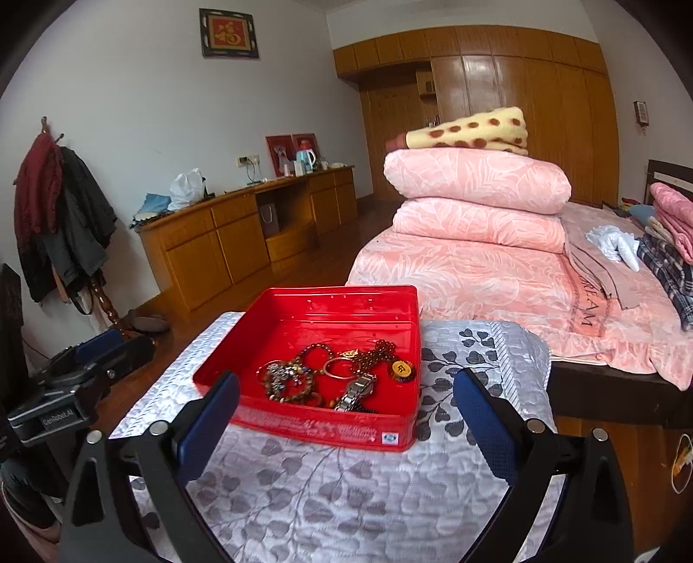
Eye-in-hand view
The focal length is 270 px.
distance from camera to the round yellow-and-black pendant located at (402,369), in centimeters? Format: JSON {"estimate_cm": 32.4}
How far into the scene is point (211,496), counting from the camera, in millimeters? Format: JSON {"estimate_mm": 192}
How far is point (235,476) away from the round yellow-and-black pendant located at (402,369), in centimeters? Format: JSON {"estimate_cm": 23.8}
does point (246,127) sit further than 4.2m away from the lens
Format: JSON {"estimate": false}
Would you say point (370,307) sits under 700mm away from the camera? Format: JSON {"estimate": true}
